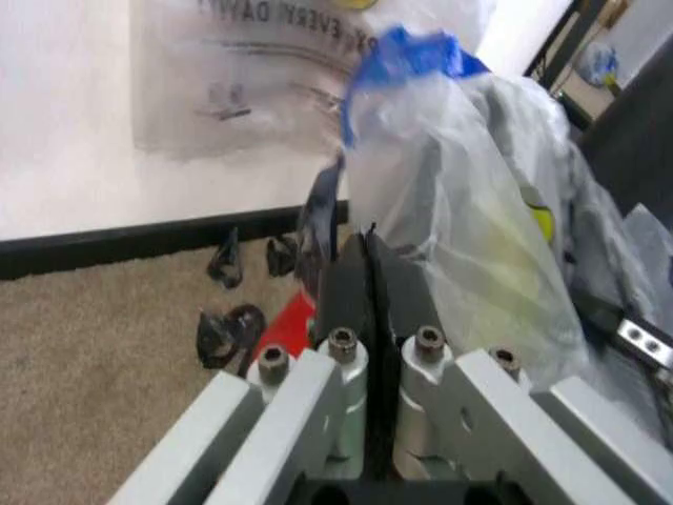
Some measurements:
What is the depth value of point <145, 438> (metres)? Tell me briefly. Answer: Roughly 0.399 metres from the viewpoint.
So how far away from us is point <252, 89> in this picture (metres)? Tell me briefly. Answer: Around 0.352 metres.
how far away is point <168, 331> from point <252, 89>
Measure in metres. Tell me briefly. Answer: About 0.275 metres apart.
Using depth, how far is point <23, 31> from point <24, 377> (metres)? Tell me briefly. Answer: Straight line: 0.276 metres.
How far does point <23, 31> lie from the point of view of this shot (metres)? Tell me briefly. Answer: Estimated at 0.278 metres.
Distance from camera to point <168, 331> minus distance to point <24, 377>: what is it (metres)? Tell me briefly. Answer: Point <168, 331> is 0.086 metres farther back.
